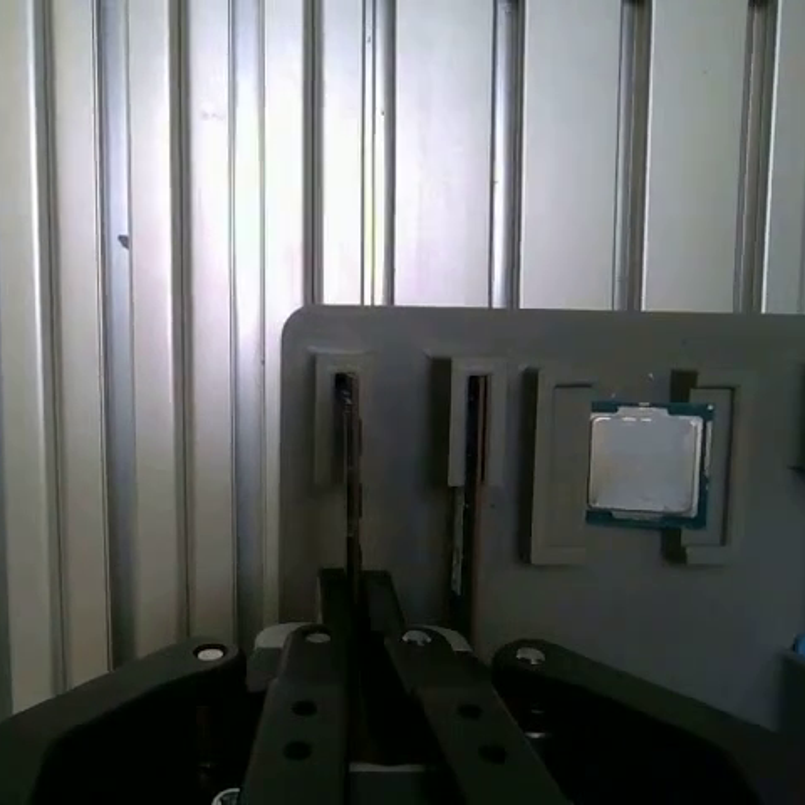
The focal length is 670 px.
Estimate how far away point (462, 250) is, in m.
0.201
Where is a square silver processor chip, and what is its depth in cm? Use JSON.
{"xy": [648, 448], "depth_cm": 19.2}
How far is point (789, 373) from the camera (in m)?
0.199
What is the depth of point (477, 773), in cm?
7.3
